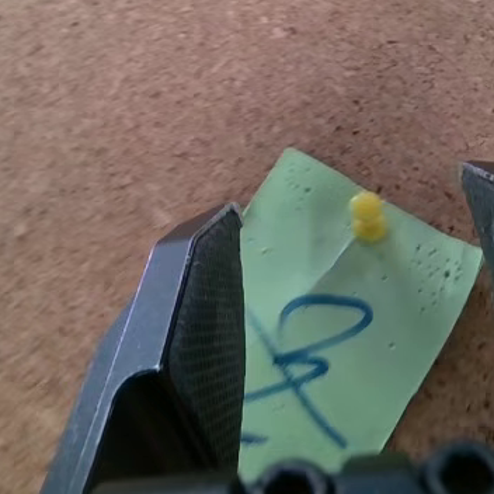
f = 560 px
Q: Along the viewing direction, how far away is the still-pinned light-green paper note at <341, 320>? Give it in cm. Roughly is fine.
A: Looks like 13 centimetres.
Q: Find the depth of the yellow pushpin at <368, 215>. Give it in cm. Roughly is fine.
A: Roughly 13 centimetres.
